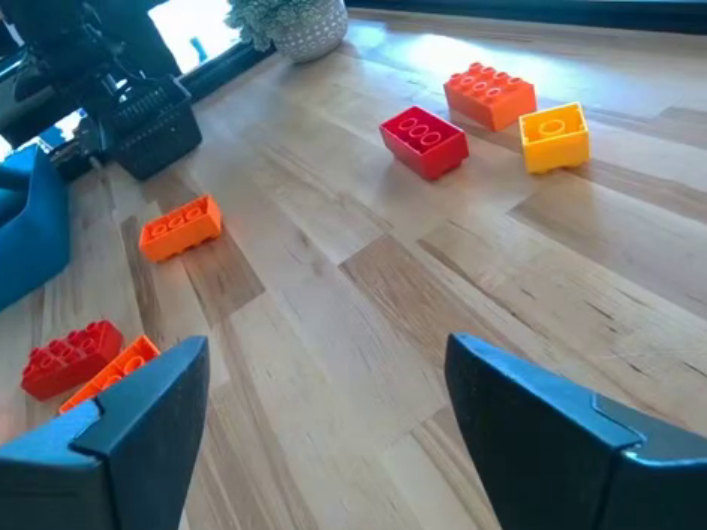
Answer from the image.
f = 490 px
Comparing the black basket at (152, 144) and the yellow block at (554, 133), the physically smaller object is the yellow block.
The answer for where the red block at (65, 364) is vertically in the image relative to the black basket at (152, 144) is down.
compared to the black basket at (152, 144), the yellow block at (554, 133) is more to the right in this shot.
